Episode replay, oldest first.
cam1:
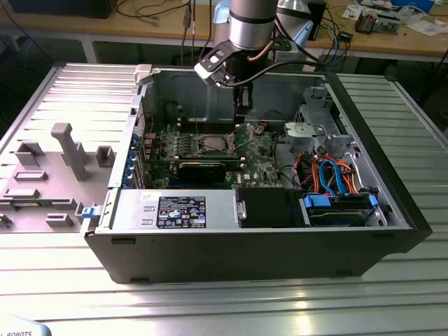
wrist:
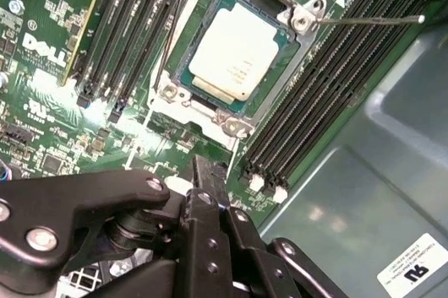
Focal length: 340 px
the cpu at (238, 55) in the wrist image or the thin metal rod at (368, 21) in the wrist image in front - the thin metal rod
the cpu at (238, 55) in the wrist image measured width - 43 mm
